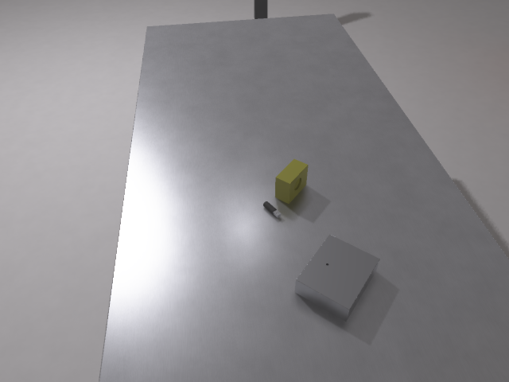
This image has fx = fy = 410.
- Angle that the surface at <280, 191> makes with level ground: 90 degrees
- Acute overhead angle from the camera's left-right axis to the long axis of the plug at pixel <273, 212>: 52 degrees
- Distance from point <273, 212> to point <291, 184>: 2 in
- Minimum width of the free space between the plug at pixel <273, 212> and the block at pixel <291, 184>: 1 in
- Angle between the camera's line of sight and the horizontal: 44 degrees
